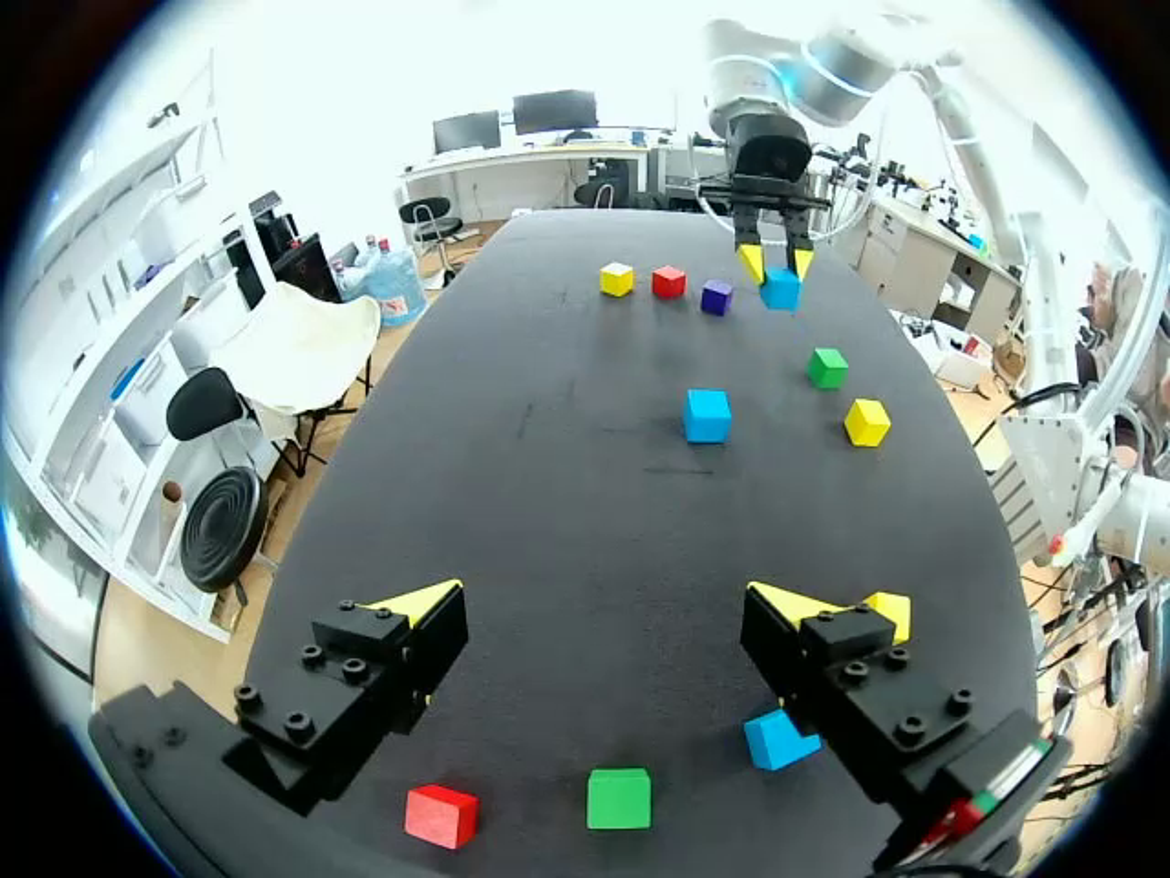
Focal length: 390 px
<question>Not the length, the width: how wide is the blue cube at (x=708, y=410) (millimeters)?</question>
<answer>Roughly 35 millimeters</answer>
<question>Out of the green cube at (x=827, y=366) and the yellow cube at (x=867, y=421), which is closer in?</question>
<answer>The yellow cube</answer>
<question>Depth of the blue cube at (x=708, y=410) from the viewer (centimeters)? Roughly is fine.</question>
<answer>Roughly 28 centimeters</answer>
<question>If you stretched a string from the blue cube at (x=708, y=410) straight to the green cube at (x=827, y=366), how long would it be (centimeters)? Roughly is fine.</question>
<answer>Roughly 15 centimeters</answer>
